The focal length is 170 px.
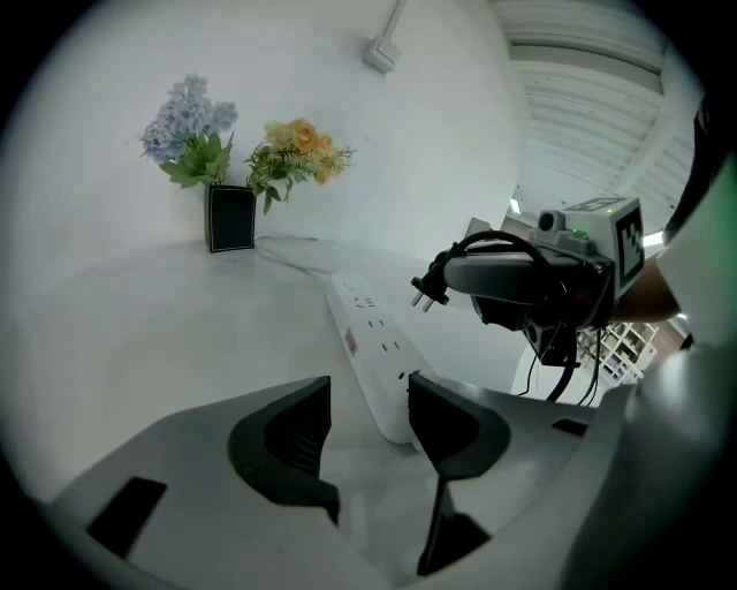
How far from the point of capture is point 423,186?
650 millimetres

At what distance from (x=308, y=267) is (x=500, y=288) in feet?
0.982

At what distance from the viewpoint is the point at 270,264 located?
0.292m

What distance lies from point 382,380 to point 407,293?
25.1 cm

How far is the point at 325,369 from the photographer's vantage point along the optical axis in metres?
0.151

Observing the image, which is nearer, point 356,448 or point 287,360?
point 356,448

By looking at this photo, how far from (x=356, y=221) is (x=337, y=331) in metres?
0.455

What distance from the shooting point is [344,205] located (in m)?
0.498

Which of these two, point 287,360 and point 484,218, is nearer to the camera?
point 287,360

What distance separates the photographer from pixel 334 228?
0.518 meters

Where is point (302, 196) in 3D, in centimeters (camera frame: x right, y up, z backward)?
(-17.3, 25.7, -40.7)

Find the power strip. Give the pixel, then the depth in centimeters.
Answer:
(374, 345), 14.8 centimeters

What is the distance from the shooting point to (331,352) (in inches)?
6.70

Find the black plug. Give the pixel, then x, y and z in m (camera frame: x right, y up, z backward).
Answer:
(431, 288), at (0.051, 0.004, -0.135)

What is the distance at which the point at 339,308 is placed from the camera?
0.643 ft

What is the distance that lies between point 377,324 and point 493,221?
1969 millimetres

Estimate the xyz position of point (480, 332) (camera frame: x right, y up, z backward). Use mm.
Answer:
(211, -73, -290)

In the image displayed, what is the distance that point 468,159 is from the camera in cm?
73.9

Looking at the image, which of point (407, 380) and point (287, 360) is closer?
point (407, 380)
